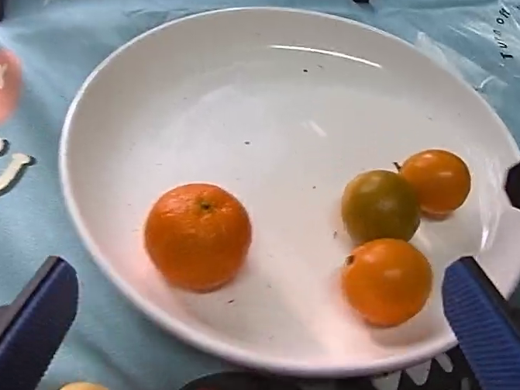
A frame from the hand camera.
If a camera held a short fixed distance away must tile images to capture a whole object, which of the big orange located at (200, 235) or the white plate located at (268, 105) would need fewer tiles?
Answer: the big orange
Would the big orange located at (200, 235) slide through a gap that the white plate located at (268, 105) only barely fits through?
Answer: yes
